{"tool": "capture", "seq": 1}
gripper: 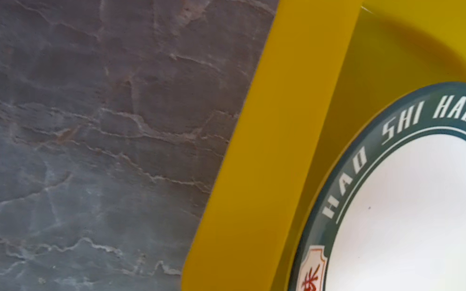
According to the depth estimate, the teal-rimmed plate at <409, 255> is 0.141 metres from the camera.
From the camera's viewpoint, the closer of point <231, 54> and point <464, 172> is point <464, 172>.
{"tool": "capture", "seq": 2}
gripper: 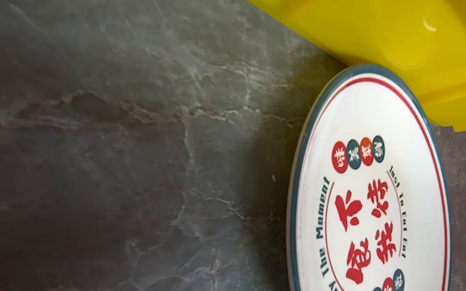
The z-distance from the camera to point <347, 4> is 0.154 metres.
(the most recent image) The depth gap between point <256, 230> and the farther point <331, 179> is 0.029 metres.
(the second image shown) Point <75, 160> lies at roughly 0.117 metres from the camera.
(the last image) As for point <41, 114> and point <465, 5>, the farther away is point <465, 5>.
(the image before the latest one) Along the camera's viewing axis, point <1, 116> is 0.170 metres out.
